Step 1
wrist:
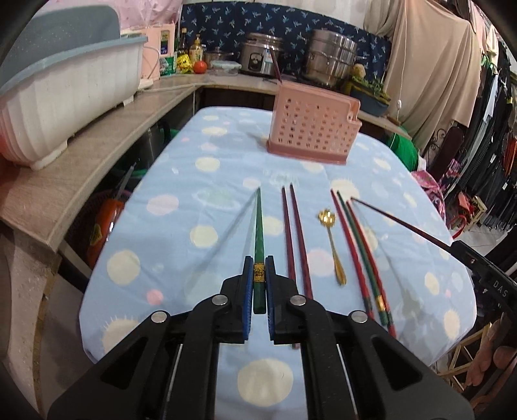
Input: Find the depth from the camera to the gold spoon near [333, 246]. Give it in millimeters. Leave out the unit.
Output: 257
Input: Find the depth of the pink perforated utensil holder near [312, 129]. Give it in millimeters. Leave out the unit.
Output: 355
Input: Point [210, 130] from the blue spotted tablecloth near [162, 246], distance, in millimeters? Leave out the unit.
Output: 320
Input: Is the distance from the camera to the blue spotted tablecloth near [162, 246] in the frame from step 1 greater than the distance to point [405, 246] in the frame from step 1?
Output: no
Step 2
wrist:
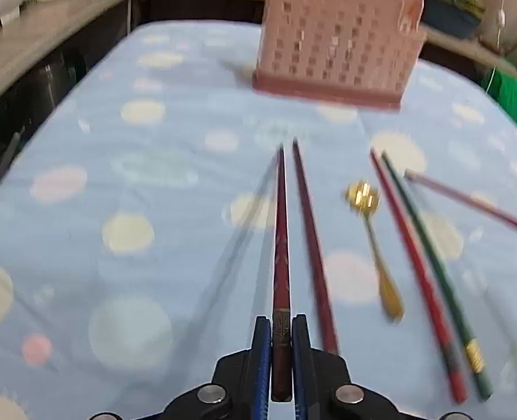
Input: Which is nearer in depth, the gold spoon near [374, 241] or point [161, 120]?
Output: gold spoon near [374, 241]
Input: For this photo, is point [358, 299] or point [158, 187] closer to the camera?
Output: point [358, 299]
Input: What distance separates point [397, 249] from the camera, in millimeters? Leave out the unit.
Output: 243
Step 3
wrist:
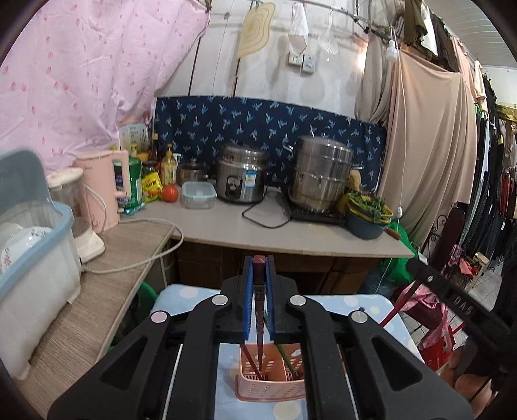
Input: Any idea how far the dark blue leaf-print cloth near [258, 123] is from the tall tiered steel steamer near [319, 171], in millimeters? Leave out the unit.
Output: 478
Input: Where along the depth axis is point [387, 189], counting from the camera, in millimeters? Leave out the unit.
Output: 1056
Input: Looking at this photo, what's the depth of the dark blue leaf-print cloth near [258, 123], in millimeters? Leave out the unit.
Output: 1037
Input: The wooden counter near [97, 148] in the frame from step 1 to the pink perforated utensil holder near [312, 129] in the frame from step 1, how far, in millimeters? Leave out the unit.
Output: 387
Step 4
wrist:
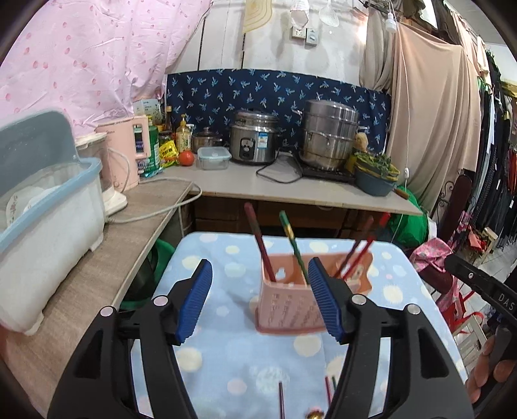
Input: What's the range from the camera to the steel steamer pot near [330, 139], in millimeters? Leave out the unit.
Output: 800
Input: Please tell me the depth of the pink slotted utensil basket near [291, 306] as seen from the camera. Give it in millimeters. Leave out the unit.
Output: 257
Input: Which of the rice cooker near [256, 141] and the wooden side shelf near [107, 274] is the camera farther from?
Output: rice cooker
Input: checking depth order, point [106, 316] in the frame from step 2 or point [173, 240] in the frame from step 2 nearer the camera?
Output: point [106, 316] in the frame from step 2
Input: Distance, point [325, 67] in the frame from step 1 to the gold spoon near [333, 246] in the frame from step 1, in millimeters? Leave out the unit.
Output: 962
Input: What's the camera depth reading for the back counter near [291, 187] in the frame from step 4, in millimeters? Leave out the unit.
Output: 784
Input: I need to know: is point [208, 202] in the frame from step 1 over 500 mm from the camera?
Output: no
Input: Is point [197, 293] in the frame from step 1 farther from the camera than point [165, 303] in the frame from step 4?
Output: yes
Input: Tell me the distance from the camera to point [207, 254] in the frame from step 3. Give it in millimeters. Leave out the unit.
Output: 802
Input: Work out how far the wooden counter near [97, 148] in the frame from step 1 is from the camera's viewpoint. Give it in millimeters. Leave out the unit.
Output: 227
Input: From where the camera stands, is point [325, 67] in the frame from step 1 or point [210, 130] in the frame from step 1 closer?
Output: point [210, 130] in the frame from step 1
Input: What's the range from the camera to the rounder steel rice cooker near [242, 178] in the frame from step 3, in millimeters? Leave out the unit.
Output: 868
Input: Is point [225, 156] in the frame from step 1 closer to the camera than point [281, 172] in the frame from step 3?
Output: yes
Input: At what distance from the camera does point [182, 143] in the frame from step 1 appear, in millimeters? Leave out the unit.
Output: 383
